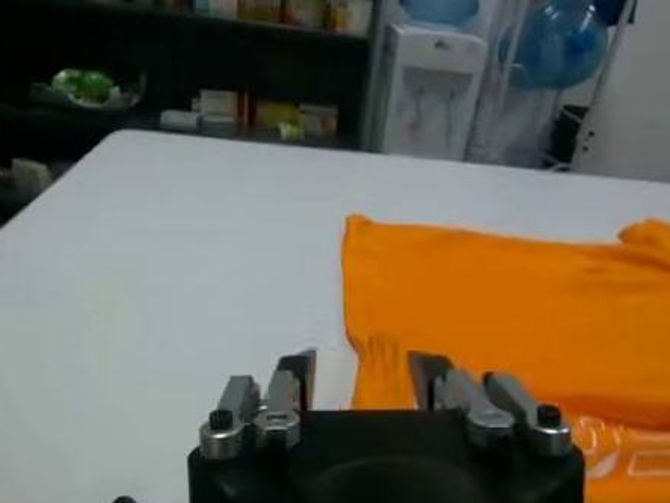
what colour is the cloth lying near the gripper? it's bright orange.
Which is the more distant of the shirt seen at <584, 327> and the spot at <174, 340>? the shirt seen at <584, 327>
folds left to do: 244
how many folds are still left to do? there are 244 folds left to do.
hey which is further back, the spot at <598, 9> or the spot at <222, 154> the spot at <598, 9>
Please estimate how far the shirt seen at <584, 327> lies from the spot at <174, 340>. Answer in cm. 32.9 centimeters
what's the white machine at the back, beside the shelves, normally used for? dispensing drinking water
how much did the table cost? can't tell from the photo
